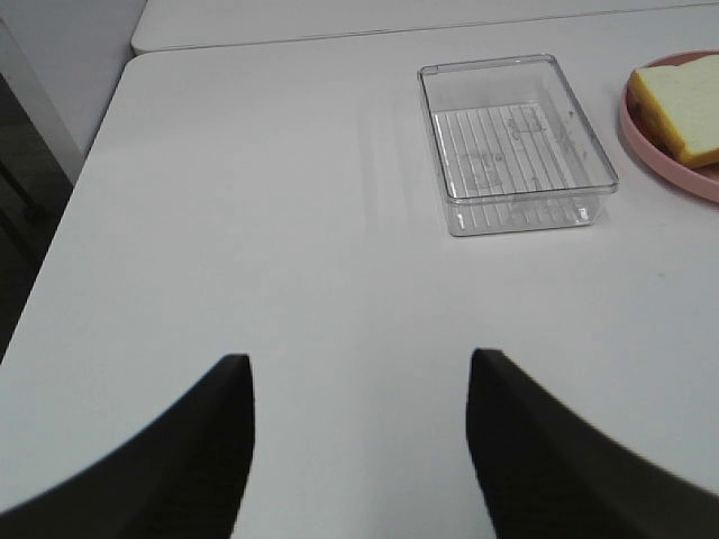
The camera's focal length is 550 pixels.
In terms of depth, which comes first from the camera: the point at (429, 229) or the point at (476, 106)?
point at (429, 229)
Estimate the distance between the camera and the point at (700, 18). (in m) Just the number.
0.663
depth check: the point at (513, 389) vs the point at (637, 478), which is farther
point at (513, 389)
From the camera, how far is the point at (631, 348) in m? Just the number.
0.391
